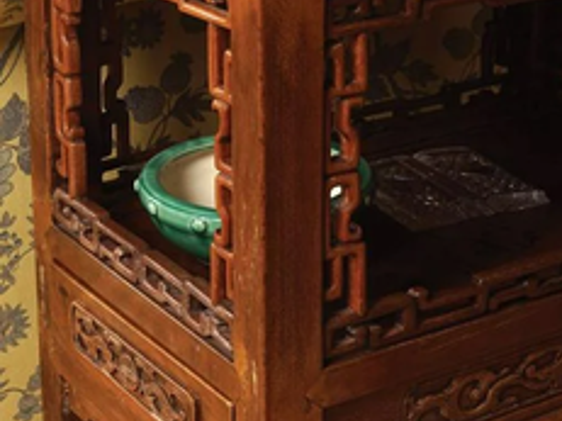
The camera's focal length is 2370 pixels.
Can you tell me whether point [251, 57] or point [431, 144] is closer to the camera? point [251, 57]
the depth at the green jade bowl at [190, 193]? (Unit: meters) about 2.06 m
Work out how far point [227, 383] is from the camera's viewpoint. (Unit: meters) about 1.88 m
Is it more than 1 m from the camera to point [186, 176]? Return a boolean. true
Straight-line distance, point [431, 144] to the green jade bowl at [190, 193]? (Unit: meters) about 0.33 m
need distance point [227, 383] to point [186, 176]
(Unit: meters) about 0.27 m
